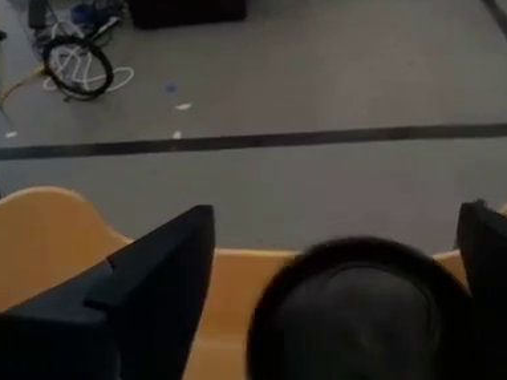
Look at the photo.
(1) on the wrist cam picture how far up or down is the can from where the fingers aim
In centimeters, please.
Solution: down: 2 centimetres
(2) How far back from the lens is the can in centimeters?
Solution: about 10 centimetres
